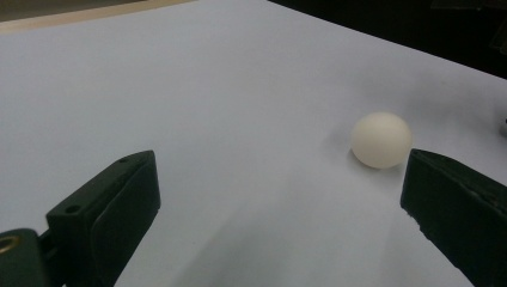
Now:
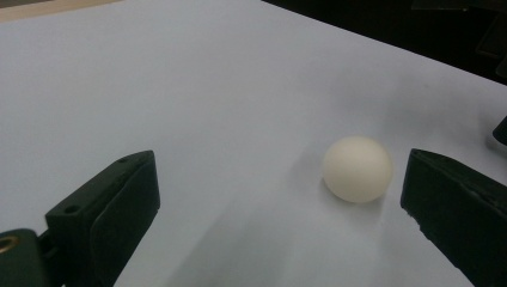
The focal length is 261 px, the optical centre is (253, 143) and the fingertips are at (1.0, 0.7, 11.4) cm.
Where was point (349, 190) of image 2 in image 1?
[375, 156]
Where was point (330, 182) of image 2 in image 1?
[358, 152]
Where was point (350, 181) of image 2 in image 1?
[376, 148]
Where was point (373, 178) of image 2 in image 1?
[396, 147]
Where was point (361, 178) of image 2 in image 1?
[386, 146]
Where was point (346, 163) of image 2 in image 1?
[372, 133]
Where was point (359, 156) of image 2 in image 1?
[384, 127]
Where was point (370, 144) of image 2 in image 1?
[393, 118]
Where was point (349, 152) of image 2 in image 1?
[375, 125]
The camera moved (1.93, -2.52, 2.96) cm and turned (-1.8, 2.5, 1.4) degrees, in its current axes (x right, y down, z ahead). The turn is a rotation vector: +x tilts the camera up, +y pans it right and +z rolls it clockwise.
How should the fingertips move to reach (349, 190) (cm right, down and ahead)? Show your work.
Match in image 1: (375, 156)
Lens distortion: small
Corrected for the turn = (375, 156) rotated by (1.8, -2.5, -1.4) degrees = (361, 145)
Shift in y = 145 − 190 = -45 px
Pixels from centre = 145 − 143 = 2 px
Depth = (focal length × move down − pixels from centre × move ahead) / shift = (261 × (-2.52) − 2 × 2.96) / (-45) = (-657.72 − 5.92) / (-45) = -663.64 / (-45) = 14.7 cm
Right of the camera = (x − centre x) × depth / focal length = (349 − 253) × 14.7 / 261 = 5.4 cm
Down from the camera = (y − centre y) × depth / focal length = (190 − 143) × 14.7 / 261 = 2.6 cm
From the fingertips = (right, down, depth) − fingertips = (5.4, 2.6, 14.7) − (1.0, 0.7, 11.4) = (4.4, 1.9, 3.3) cm
Is that point where the fingertips would close? no
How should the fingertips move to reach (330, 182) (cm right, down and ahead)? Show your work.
Match in image 1: (358, 152)
Lens distortion: small
Corrected for the turn = (358, 152) rotated by (1.8, -2.5, -1.4) degrees = (345, 141)
Shift in y = 141 − 182 = -41 px
Pixels from centre = 141 − 143 = -2 px
Depth = (focal length × move down − pixels from centre × move ahead) / shift = (261 × (-2.52) − (-2) × 2.96) / (-41) = (-657.72 − (-5.92)) / (-41) = -651.8 / (-41) = 15.9 cm
Right of the camera = (x − centre x) × depth / focal length = (330 − 253) × 15.9 / 261 = 4.7 cm
Down from the camera = (y − centre y) × depth / focal length = (182 − 143) × 15.9 / 261 = 2.4 cm
From the fingertips = (right, down, depth) − fingertips = (4.7, 2.4, 15.9) − (1.0, 0.7, 11.4) = (3.7, 1.7, 4.5) cm
Is that point where the fingertips would close? no
